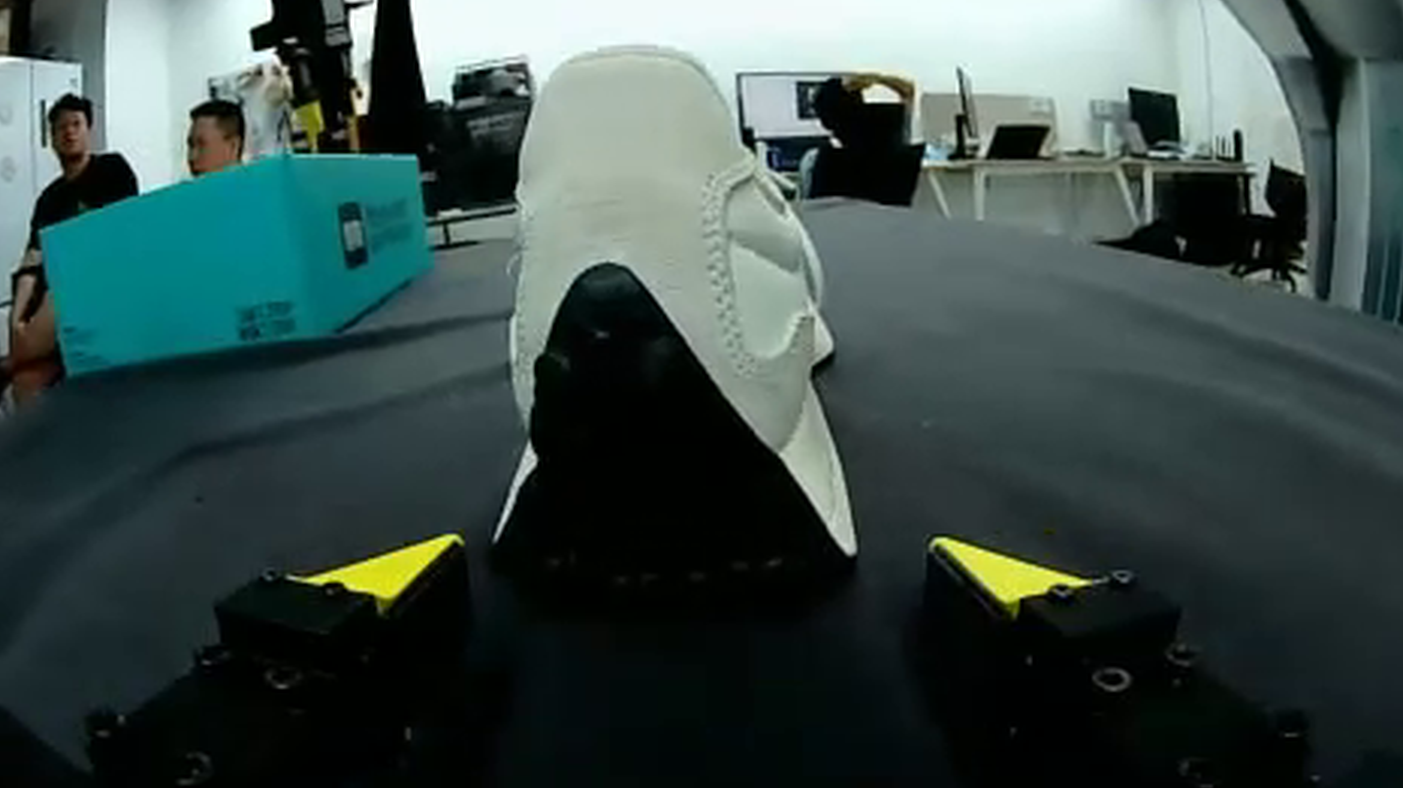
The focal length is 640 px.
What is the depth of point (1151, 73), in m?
3.61
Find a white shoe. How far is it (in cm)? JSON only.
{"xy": [668, 336], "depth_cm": 11.4}
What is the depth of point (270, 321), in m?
0.38
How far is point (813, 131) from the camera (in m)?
3.22
